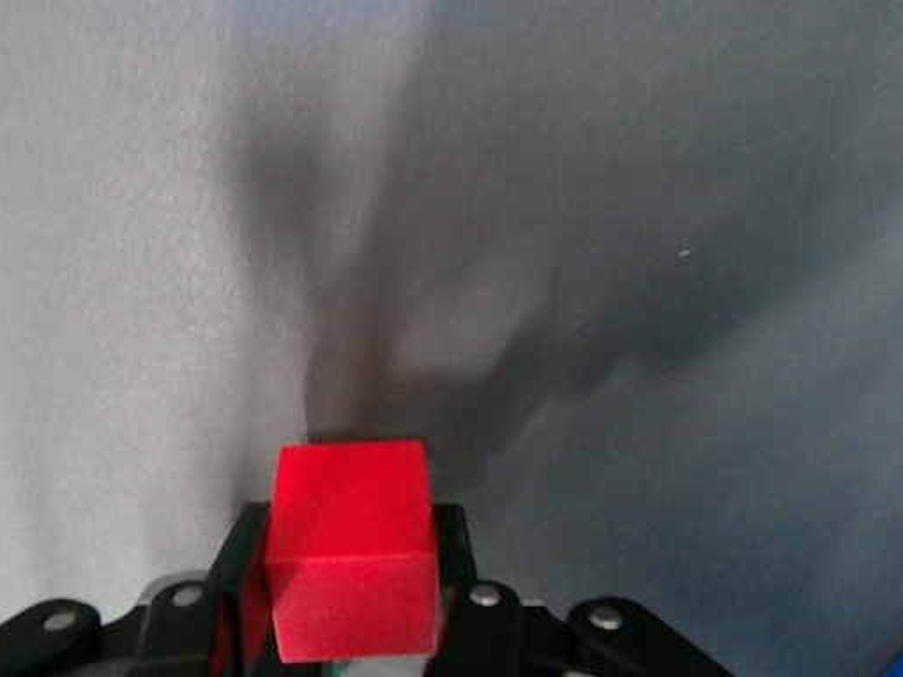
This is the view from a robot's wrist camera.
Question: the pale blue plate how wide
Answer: Not in the image.

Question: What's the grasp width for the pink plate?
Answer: Pink plate not visible.

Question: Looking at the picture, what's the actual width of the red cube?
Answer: 1.3 in.

